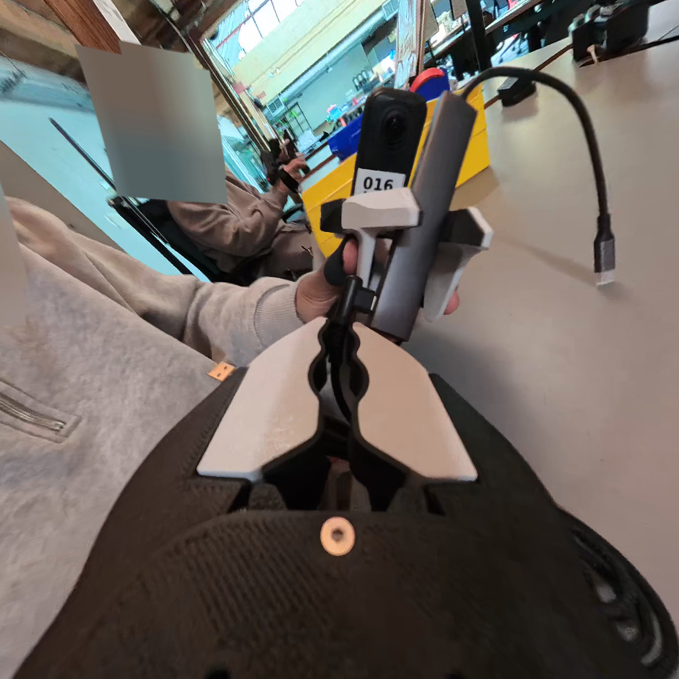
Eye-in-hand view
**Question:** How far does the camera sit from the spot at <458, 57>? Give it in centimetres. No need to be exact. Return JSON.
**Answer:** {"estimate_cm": 334}

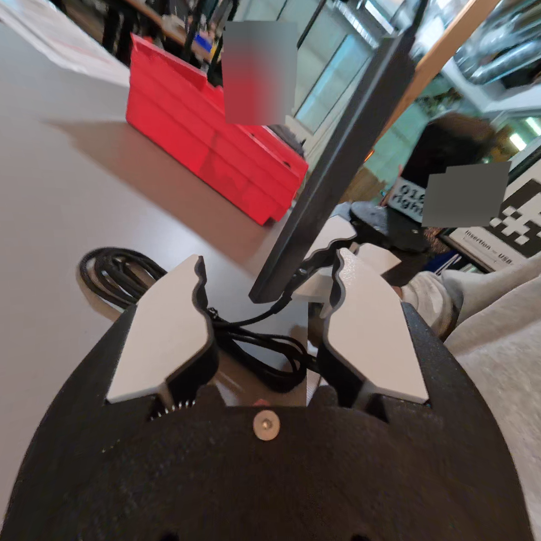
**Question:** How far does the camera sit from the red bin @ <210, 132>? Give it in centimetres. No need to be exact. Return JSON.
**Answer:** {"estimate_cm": 32}

